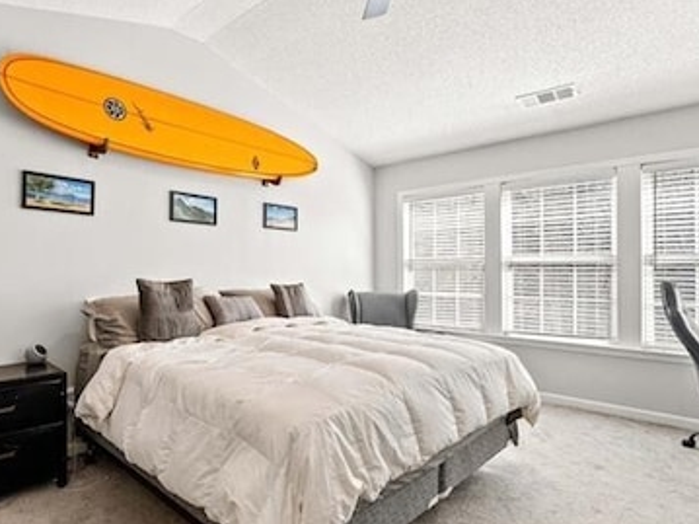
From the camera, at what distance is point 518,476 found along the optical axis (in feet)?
9.32

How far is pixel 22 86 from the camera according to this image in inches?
97.0

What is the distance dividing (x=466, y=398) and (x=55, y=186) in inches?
112

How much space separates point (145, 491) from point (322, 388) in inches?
55.5

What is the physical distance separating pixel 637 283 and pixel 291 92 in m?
3.47

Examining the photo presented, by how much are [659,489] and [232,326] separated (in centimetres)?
273

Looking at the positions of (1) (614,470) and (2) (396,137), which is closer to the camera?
(1) (614,470)

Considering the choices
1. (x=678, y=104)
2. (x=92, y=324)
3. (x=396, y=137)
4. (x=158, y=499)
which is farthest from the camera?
(x=396, y=137)

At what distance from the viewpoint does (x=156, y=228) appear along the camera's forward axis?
10.9ft

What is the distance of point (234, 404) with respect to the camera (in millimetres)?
1630

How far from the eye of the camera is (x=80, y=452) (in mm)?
2530

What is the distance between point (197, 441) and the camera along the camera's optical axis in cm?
168

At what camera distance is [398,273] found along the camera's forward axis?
5.61 meters

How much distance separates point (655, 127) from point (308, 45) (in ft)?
9.48

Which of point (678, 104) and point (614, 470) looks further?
point (678, 104)

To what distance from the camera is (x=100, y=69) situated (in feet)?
9.84

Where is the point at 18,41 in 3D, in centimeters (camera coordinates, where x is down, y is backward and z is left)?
(-143, -258, 216)

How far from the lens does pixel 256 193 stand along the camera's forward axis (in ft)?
13.8

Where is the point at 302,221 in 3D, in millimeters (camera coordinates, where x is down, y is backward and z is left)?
(-420, -4709, 564)

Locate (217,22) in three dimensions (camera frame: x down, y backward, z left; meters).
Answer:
(-1.86, -3.41, 1.08)

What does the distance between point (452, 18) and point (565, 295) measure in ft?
8.90

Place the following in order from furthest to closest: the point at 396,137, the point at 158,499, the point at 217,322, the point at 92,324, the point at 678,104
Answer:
the point at 396,137
the point at 678,104
the point at 217,322
the point at 92,324
the point at 158,499
